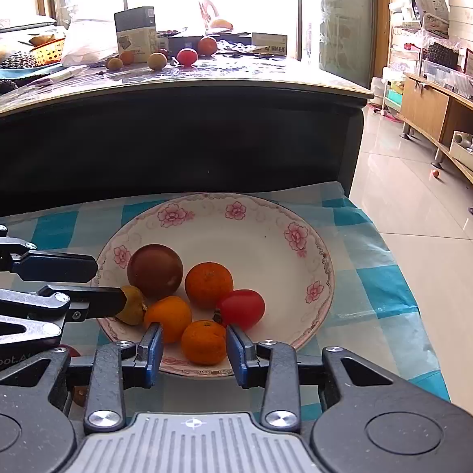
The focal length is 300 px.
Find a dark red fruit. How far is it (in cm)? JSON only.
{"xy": [155, 271], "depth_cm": 21.4}
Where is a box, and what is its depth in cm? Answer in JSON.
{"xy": [135, 31], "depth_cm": 47.8}
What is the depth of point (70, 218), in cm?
33.2
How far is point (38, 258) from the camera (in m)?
0.159
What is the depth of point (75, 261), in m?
0.179
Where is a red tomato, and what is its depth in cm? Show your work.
Position in the image: (242, 308)
Endpoints: (226, 295), (256, 324)
Apparent size = √((256 - 226)² + (324 - 295)²) = 42 px
Real size ≈ 2.8 cm
Distance from the camera = focal length · real size / apparent size = 300 · 2.8 / 42 = 20.0 cm
